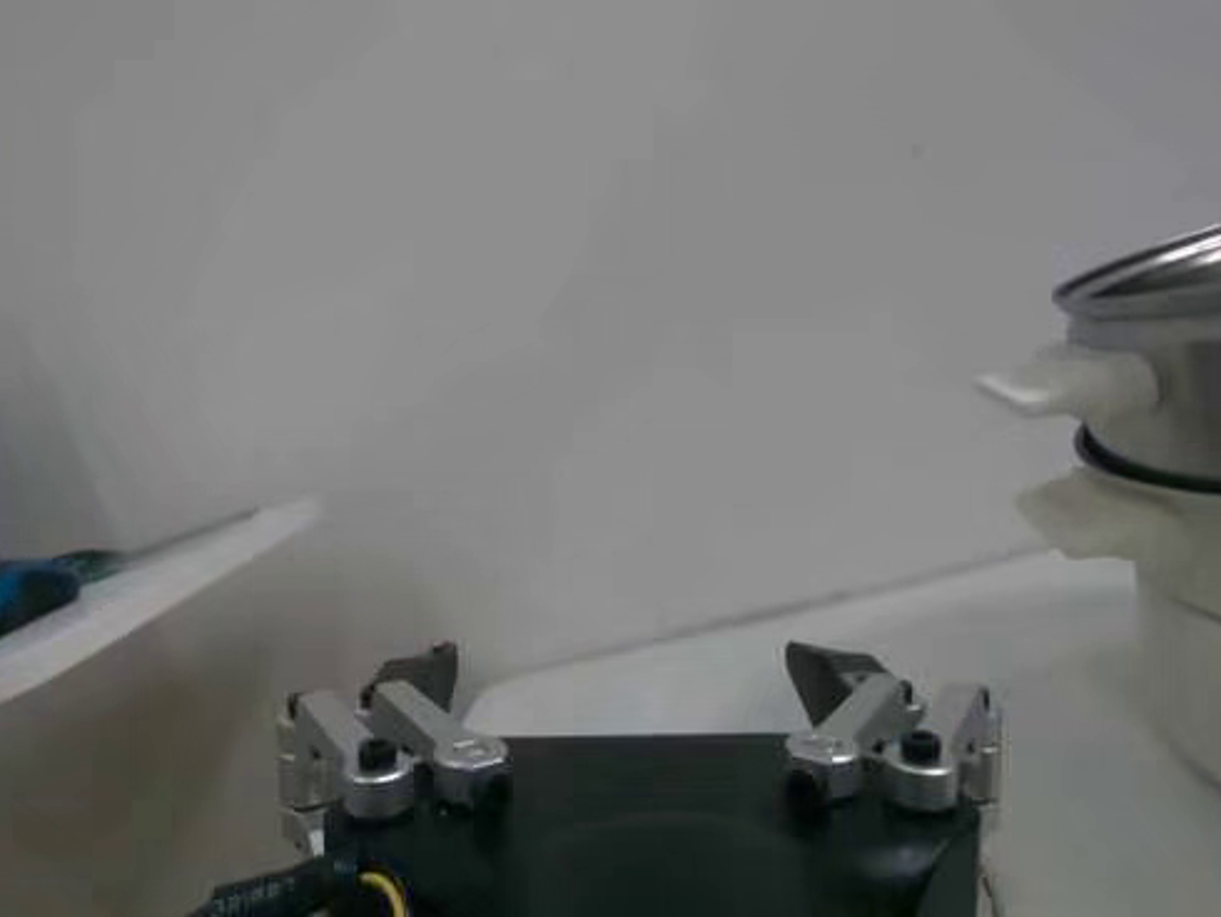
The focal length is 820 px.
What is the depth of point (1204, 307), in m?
0.27
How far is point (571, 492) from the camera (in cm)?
69.7
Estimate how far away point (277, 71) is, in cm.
67.4
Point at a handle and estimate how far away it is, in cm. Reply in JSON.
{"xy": [1085, 382], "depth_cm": 30.7}
